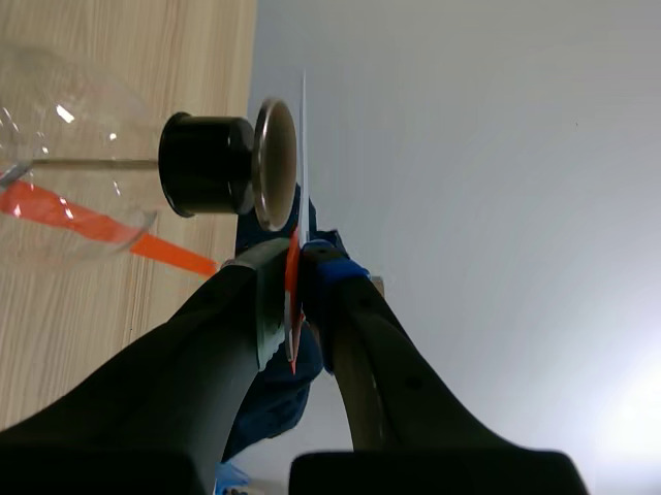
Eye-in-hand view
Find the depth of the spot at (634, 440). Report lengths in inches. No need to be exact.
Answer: 53 in
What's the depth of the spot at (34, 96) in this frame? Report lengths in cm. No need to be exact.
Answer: 22 cm
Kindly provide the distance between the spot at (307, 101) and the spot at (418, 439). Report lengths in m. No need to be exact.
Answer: 0.92 m
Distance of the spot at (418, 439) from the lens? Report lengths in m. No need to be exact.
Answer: 0.06 m
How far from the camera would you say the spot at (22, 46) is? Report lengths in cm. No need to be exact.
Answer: 21 cm
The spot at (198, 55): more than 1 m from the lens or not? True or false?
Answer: False
